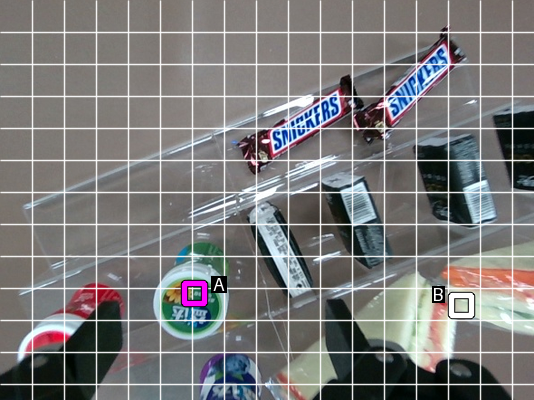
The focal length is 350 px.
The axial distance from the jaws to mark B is 0.108 m.
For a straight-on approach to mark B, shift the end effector 0.174 m right and 0.056 m down.
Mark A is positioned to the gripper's left.
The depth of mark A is 0.256 m.
